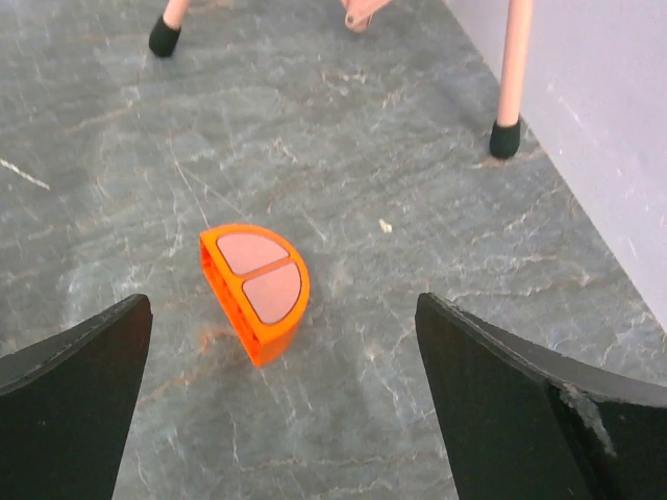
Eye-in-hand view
Input: From this vantage point, how far off is pixel (194, 35)?
Output: ~35.3 centimeters
Input: Where along the depth axis is pixel (294, 228), counting from the camera?
Output: ~26.4 centimeters
Input: camera to pixel (567, 263) distance pls
Output: ~29.6 centimeters
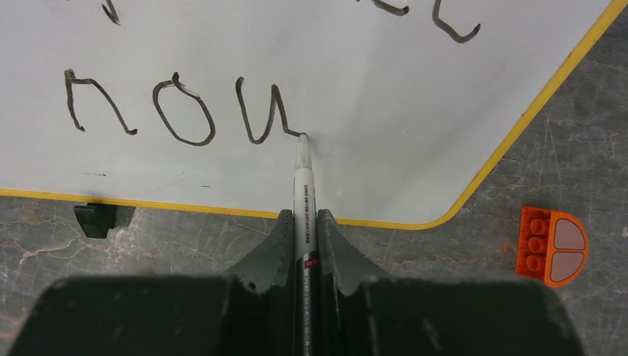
Input: From this vantage point, how far off is pixel (151, 176)?
Output: ~20.2 centimeters
Input: Where along the depth axis is pixel (22, 197), counting from the camera?
Output: ~23.2 centimeters
Input: camera to pixel (31, 152) distance pls
Output: ~18.6 centimeters
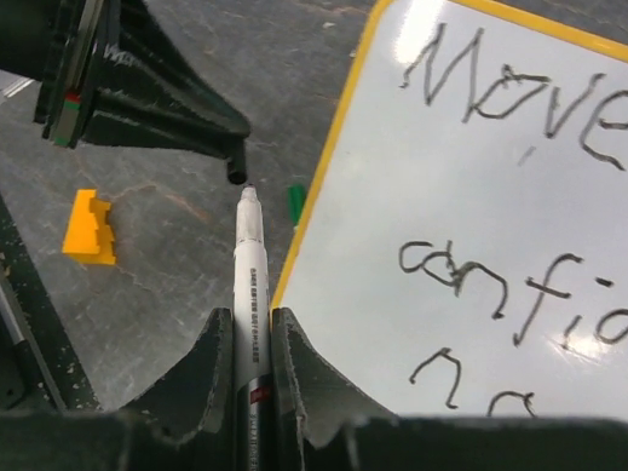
Input: From this vantage point, how far off is pixel (378, 235)?
Output: ~31.9 centimeters
Input: Where along the depth axis is pixel (41, 73), counting from the camera?
Output: ~24.4 centimeters
Input: camera to pixel (466, 206) distance pls
Output: ~28.6 centimeters
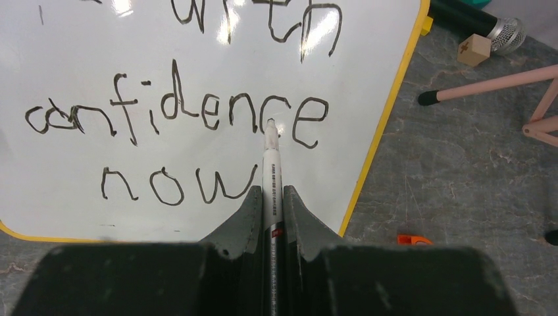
Input: From this vantage point, how far off is pixel (425, 38)?
Output: ~43.6 centimeters
Input: Where along the depth axis is pixel (18, 230), counting from the camera?
Output: ~28.2 centimeters
Input: camera to pixel (429, 210) distance pls
Output: ~38.3 centimeters
